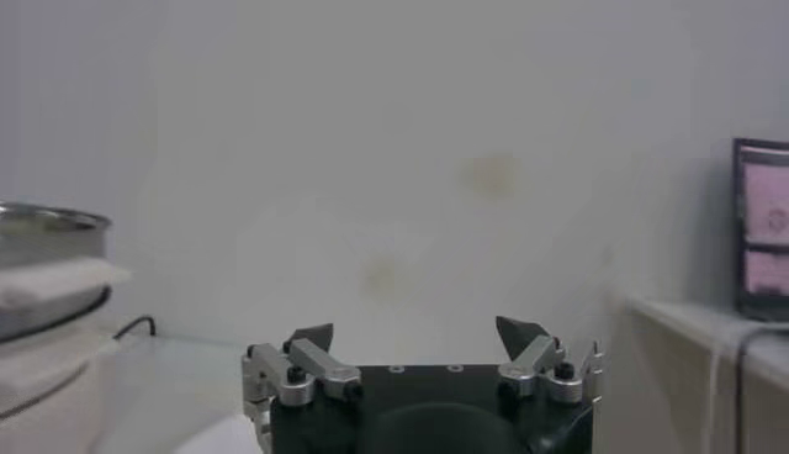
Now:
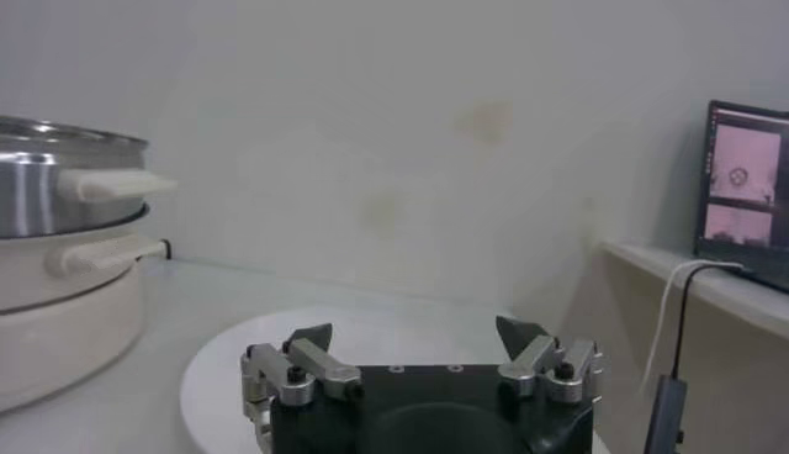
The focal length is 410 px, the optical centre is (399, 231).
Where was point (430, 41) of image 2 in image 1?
[424, 94]
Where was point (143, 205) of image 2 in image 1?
[103, 292]
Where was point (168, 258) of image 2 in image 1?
[152, 334]
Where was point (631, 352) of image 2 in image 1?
[674, 423]
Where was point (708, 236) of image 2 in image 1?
[751, 288]
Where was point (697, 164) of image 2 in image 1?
[726, 209]
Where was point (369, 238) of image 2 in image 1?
[368, 305]
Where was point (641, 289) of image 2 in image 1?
[678, 349]
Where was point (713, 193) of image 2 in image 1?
[750, 239]
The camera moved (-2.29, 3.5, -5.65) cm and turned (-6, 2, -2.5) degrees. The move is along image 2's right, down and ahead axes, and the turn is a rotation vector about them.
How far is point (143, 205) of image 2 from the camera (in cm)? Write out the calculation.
Same point in image 1: (103, 292)
Lens distortion: small
With the camera's turn undone = (103, 292) rotated by (6, -2, 2.5) degrees = (82, 236)
Parallax in x = 82 - 143 = -61 px
Pixels from centre = 82 - 399 = -317 px
Depth = (focal length * move right - pixels from centre * move ahead) / parallax = (410 * (-2.29) - (-317) * (-5.65)) / (-61) = (-938.9 - 1791.05) / (-61) = -2729.95 / (-61) = 44.8 cm
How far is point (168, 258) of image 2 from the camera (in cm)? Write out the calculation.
Same point in image 1: (152, 334)
Lens distortion: small
With the camera's turn undone = (152, 334) rotated by (6, -2, 2.5) degrees = (134, 280)
Parallax in x = 134 - 168 = -34 px
Pixels from centre = 134 - 399 = -265 px
Depth = (focal length * move right - pixels from centre * move ahead) / parallax = (410 * (-2.29) - (-265) * (-5.65)) / (-34) = (-938.9 - 1497.25) / (-34) = -2436.15 / (-34) = 71.7 cm
